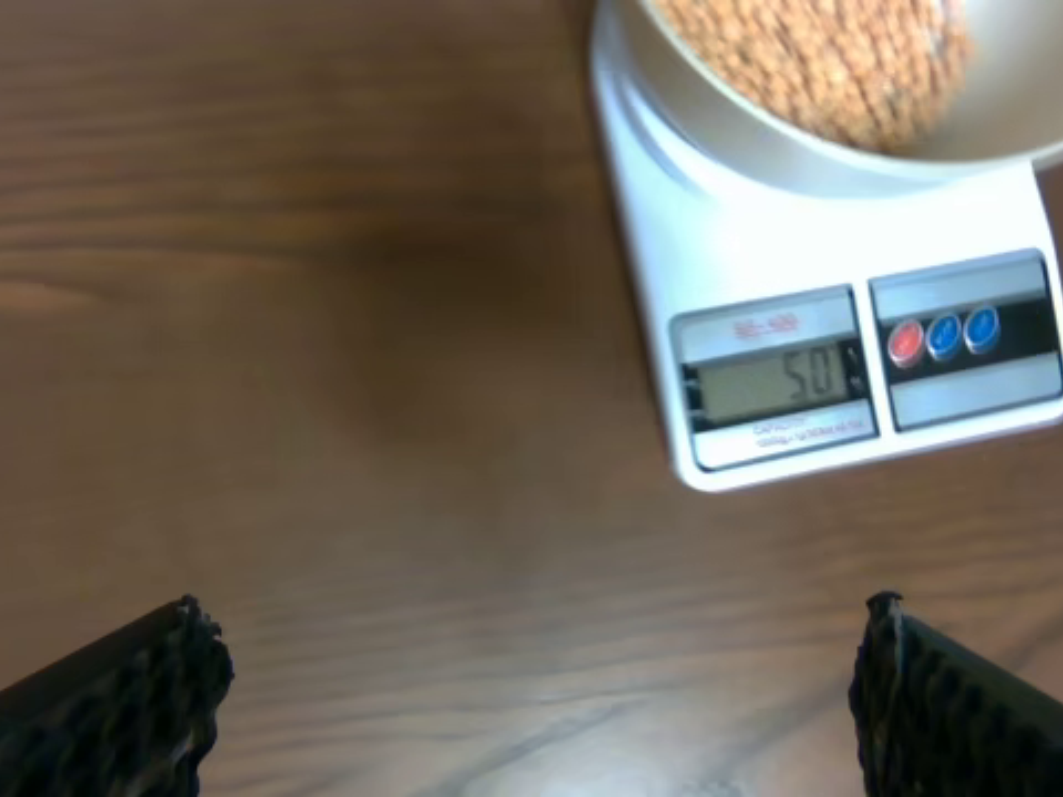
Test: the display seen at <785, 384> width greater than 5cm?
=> No
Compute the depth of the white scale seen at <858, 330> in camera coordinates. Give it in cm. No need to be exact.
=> 25
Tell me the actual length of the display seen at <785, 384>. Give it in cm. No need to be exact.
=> 5
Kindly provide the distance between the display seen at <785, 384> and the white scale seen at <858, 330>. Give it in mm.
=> 32
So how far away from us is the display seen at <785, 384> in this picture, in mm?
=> 250
